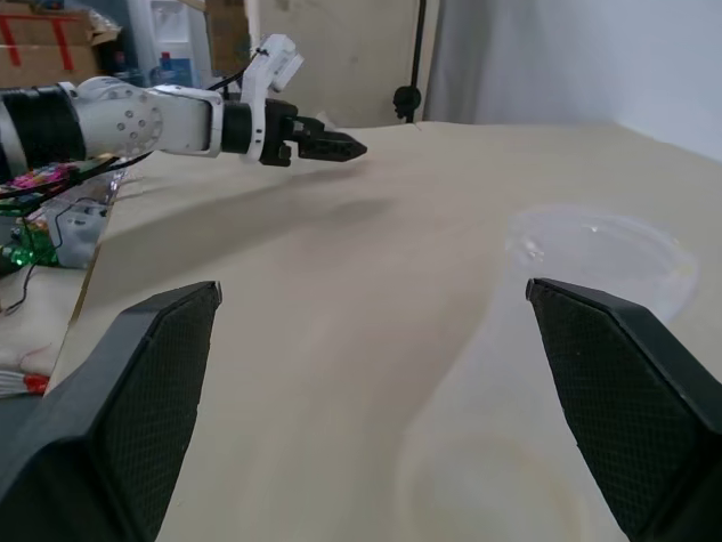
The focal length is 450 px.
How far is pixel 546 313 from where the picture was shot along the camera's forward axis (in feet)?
0.312

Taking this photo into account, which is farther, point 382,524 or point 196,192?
point 196,192

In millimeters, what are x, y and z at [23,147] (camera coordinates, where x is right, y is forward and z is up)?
(-241, 314, 88)

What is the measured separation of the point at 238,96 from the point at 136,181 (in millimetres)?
149

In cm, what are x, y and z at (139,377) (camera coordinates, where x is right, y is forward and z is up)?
(-3.1, 6.3, -1.5)

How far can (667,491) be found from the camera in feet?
0.202

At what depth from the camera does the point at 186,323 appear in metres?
0.082

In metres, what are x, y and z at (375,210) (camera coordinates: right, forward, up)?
(0.015, 0.449, 0.060)

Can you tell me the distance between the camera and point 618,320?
7.2cm

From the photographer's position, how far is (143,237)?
37.9cm

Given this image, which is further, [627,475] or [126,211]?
[126,211]

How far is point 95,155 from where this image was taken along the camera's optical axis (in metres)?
0.352

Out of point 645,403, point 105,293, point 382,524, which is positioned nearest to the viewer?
point 645,403

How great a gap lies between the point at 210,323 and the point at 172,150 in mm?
348

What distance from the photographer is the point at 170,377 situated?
7.2 cm

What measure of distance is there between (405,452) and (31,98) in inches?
13.69

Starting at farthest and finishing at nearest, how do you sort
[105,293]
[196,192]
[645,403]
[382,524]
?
[196,192]
[105,293]
[382,524]
[645,403]

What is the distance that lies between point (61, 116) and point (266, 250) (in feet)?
0.586

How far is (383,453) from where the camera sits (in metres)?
0.210

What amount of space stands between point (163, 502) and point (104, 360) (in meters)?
0.026

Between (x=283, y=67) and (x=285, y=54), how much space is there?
0.040 feet

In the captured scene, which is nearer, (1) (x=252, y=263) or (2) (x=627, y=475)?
(2) (x=627, y=475)

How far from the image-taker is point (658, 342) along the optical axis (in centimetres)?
6.7
